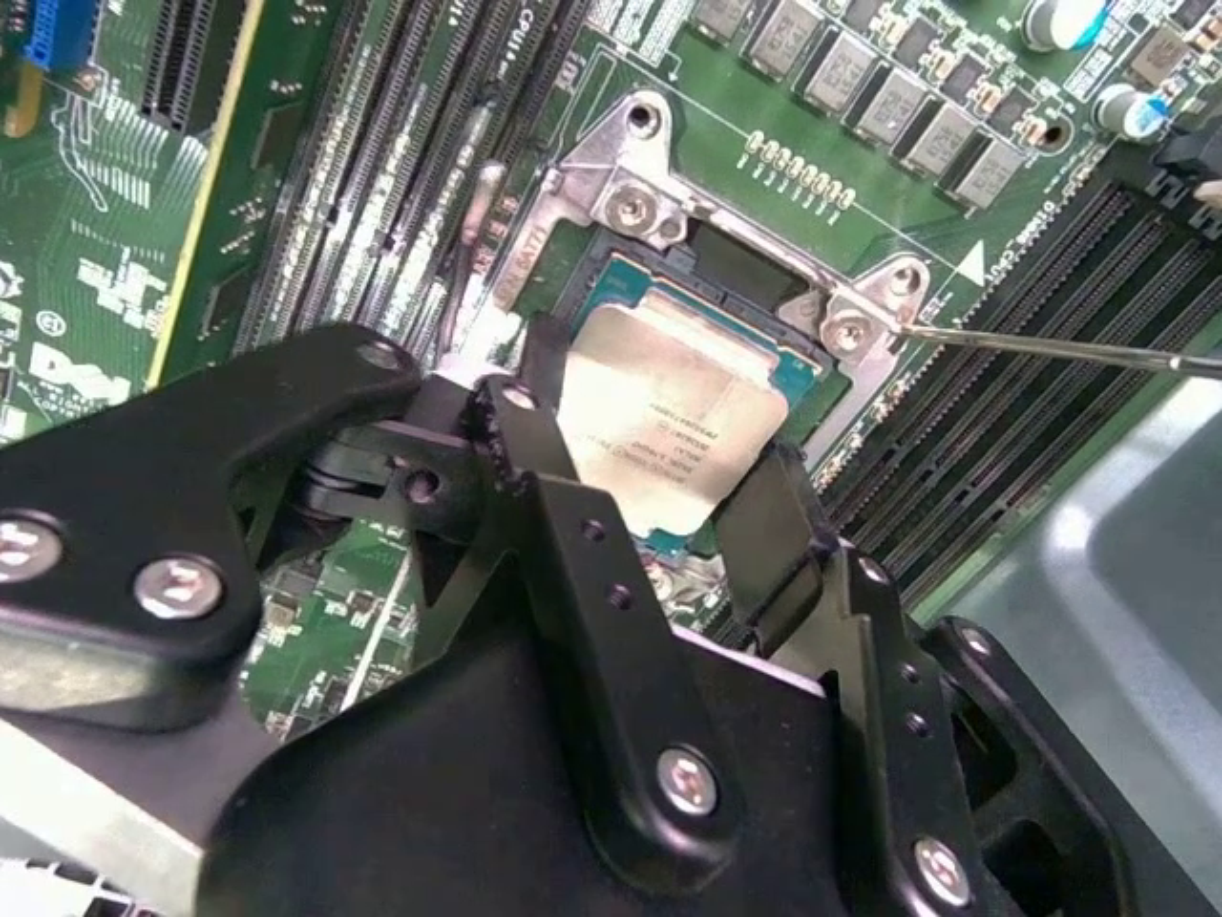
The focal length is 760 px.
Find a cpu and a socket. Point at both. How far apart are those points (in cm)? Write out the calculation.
Cpu: at (678, 402), depth ~ 14.6 cm
Socket: at (619, 190), depth ~ 13.0 cm
Difference in the image plane ~ 3.7 cm
Depth difference = 14.6 - 13.0 = 1.6 cm
Straight-line distance = sqrt(difference in the image plane**2 + depth difference**2) = sqrt(3.7**2 + 1.6**2) = 4.0 cm
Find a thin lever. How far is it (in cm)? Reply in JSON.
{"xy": [1070, 346], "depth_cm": 10.9}
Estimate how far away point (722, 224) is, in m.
0.13
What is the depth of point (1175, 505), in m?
0.15
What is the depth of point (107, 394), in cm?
15.6
